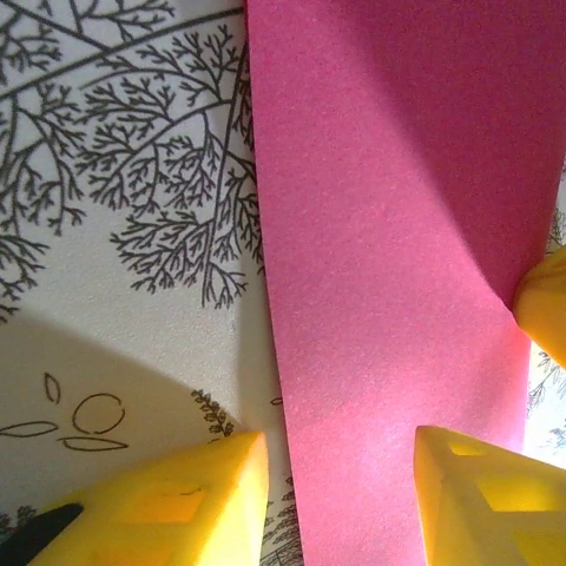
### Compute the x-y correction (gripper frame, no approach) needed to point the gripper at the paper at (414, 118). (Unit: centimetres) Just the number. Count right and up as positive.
(+1.5, +6.1)

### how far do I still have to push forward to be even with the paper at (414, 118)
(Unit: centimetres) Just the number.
3.0

